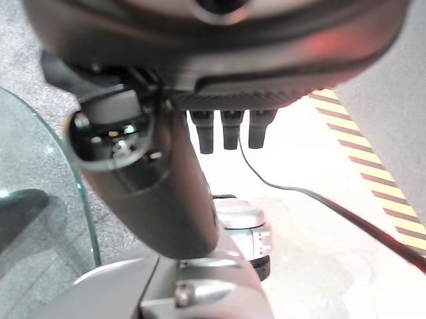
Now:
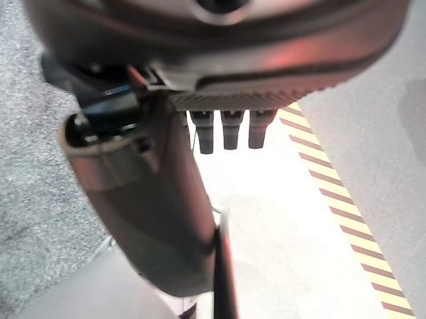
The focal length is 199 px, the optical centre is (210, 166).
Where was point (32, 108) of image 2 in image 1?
hidden
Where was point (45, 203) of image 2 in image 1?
hidden
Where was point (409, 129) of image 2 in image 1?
out of view
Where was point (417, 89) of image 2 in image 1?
out of view
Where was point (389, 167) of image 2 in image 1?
out of view
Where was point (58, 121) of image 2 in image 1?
hidden
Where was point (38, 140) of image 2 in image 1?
hidden
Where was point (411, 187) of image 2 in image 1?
out of view
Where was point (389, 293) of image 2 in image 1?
out of view
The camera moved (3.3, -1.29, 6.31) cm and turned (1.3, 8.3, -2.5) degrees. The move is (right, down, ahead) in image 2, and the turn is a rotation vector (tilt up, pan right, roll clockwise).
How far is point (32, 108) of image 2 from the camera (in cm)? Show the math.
In image 1: hidden, so can't triangulate
Depth: about 49.5 cm
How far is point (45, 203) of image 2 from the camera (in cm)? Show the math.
In image 1: hidden, so can't triangulate
Depth: about 51.7 cm
